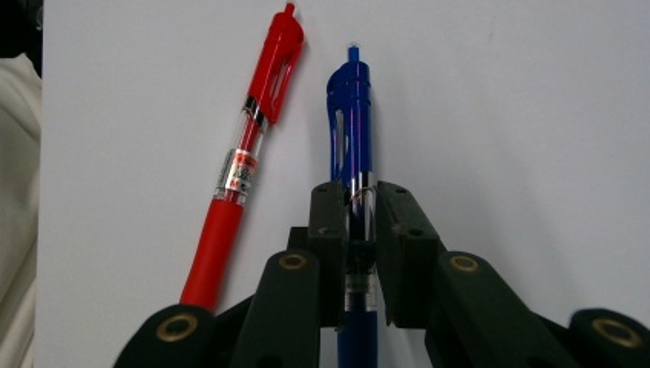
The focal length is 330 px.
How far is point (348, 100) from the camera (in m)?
0.10
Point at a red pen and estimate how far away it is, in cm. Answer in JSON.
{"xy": [282, 43], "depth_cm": 13.8}
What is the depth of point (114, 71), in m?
0.15
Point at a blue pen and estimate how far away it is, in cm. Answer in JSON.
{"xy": [348, 85], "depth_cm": 10.0}
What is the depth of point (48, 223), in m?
0.13
